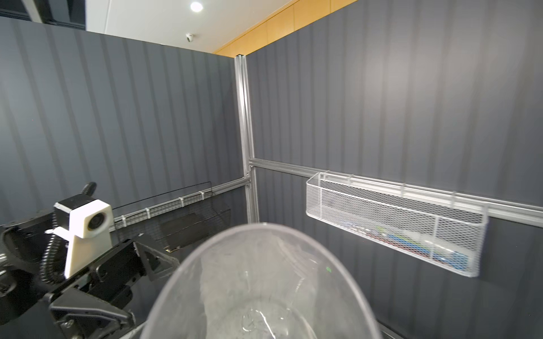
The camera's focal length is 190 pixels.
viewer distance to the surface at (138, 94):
66cm
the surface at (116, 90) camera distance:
62cm
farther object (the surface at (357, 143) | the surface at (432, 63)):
The surface at (357, 143)
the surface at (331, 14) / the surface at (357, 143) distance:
38cm
